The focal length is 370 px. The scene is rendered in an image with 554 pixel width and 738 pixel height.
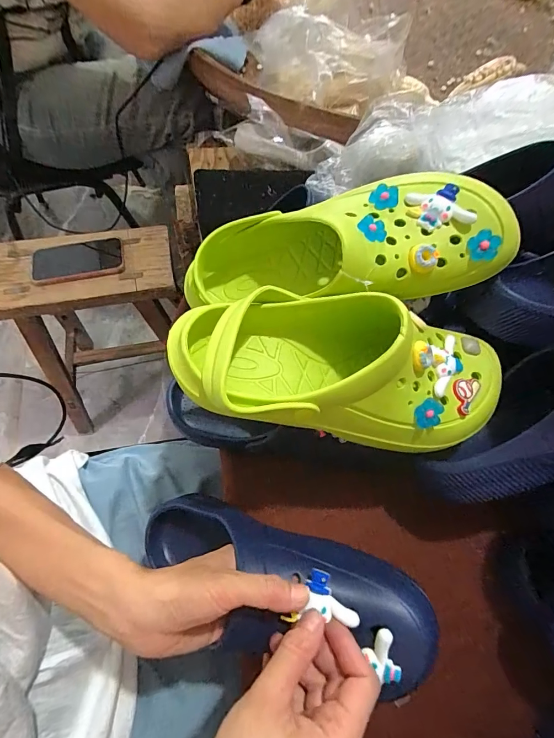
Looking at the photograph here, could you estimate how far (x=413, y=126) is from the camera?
17.36 inches

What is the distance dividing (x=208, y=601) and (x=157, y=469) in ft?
0.937

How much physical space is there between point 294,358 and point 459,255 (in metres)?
0.163

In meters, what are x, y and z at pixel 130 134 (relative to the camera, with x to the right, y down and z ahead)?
(-0.311, -0.497, 0.788)

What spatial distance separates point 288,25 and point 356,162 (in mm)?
315

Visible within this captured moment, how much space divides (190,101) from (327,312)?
0.688m

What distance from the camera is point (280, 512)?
388 mm

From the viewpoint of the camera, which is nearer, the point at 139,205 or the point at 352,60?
the point at 352,60

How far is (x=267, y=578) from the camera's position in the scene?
0.252 m

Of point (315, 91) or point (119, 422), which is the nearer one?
point (315, 91)

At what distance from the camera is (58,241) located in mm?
728

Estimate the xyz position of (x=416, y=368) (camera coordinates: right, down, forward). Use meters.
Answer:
(0.108, -0.001, 0.287)

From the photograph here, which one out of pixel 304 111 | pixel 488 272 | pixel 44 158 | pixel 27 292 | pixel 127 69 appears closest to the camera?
pixel 488 272

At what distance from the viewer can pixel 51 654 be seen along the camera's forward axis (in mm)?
325

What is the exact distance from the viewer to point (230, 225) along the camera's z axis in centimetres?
33.8

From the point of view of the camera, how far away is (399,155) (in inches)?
17.92

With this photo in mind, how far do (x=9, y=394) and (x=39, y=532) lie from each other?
3.518 feet

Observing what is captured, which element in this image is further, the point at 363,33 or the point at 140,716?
the point at 363,33

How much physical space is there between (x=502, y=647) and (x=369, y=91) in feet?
2.498

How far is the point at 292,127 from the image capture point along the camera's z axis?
0.559m

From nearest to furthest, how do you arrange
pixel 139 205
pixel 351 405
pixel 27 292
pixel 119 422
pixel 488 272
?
pixel 351 405 → pixel 488 272 → pixel 27 292 → pixel 119 422 → pixel 139 205

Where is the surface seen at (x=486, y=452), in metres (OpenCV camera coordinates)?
(0.179, 0.071, 0.317)

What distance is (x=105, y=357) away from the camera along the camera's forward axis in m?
1.006
